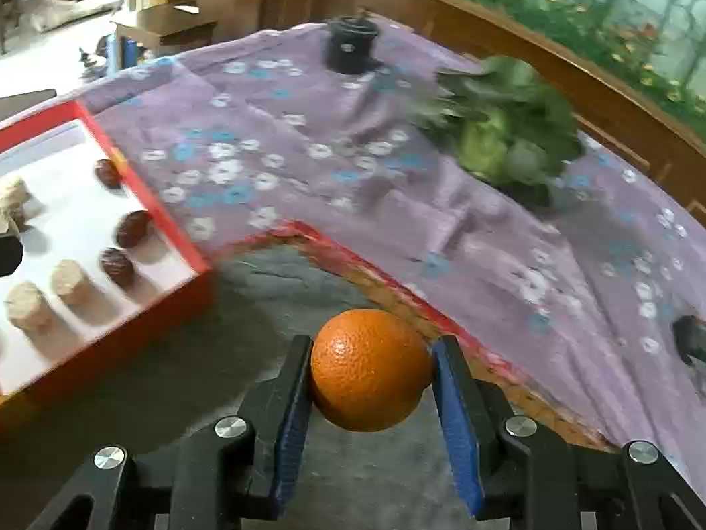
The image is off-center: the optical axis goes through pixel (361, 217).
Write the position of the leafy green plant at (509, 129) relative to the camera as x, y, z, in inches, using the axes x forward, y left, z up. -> (13.4, -5.0, 4.0)
